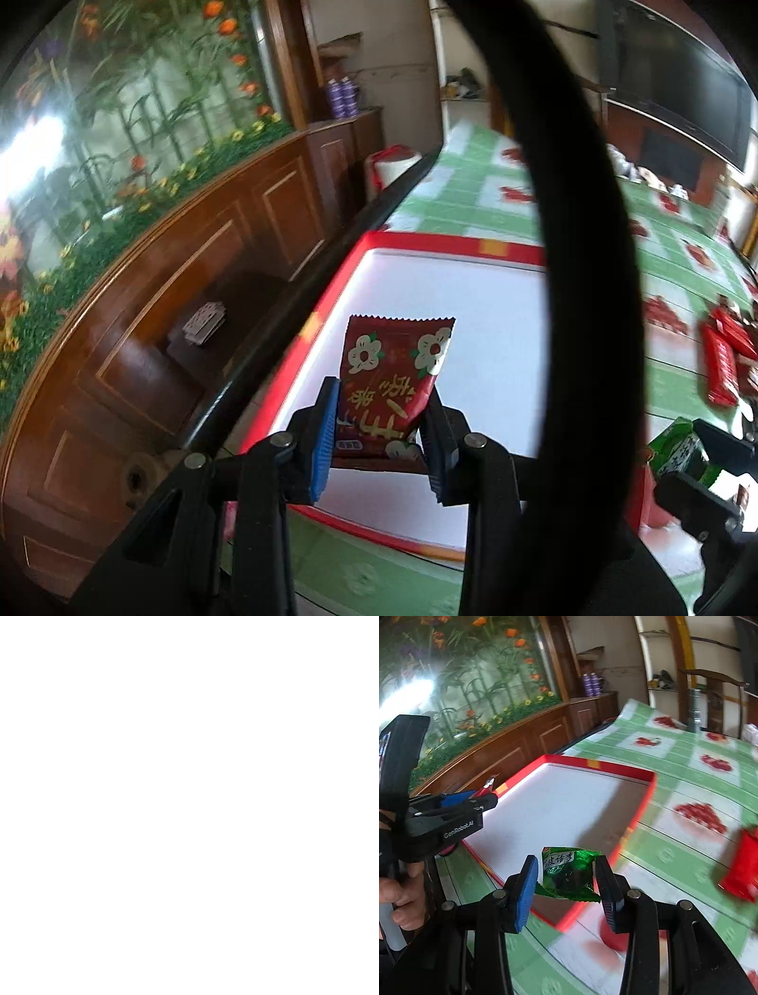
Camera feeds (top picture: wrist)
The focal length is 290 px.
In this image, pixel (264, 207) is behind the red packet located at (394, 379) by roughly 35.2 inches.
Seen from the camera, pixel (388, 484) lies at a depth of 6.1 inches.
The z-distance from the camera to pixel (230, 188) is 32.2 inches.
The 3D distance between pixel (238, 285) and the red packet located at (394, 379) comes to 32.5 inches.
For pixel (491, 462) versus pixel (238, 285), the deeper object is pixel (238, 285).
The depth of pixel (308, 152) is 45.6 inches.
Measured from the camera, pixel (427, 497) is 5.8 inches away.
